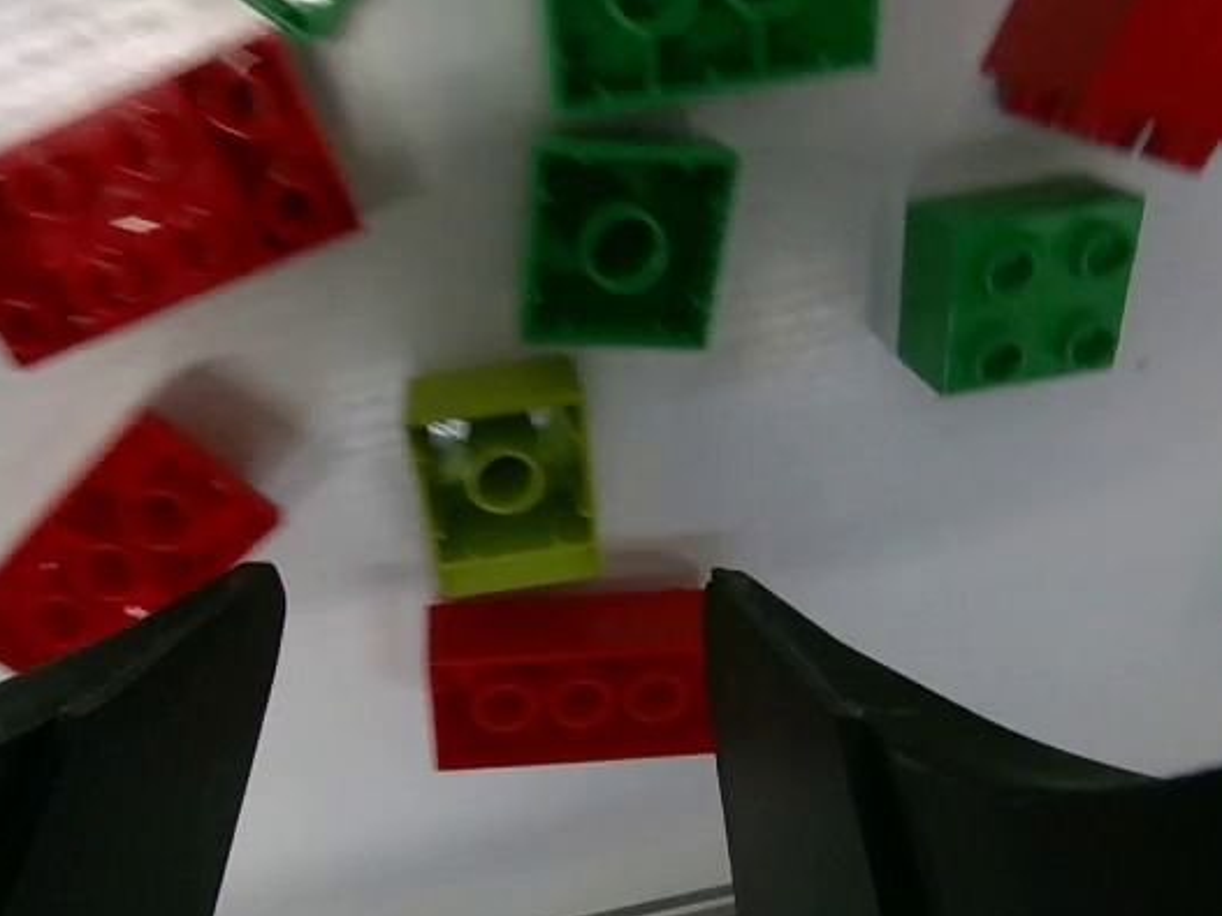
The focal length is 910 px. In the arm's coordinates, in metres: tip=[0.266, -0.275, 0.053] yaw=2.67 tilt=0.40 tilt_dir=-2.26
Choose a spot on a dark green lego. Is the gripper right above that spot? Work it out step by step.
Dark green lego: pixel (1014, 270)
Spot straight below the gripper: (468, 508)
Offset right in the image ≈ 0.092 m
Offset up in the image ≈ 0.046 m
Image right, in the arm's axes = (cos(yaw), sin(yaw)) = (cos(2.67), sin(2.67)) = (-0.891, 0.454)
Image up, in the arm's axes = (-sin(yaw), cos(yaw)) = (-0.454, -0.891)
Move = offset right * image right + offset up * image up = 0.092 * (-0.891, 0.454) + 0.046 * (-0.454, -0.891) = (-0.103, 0.001) m
Goal = tip + move = (0.266, -0.275) + (-0.103, 0.001) = (0.163, -0.274) m
Length of the move = sqrt((-0.103)^2 + 0.001^2) = 0.103 m
Lined up (within 0.02 m)? 0.103 >= 0.02, so no
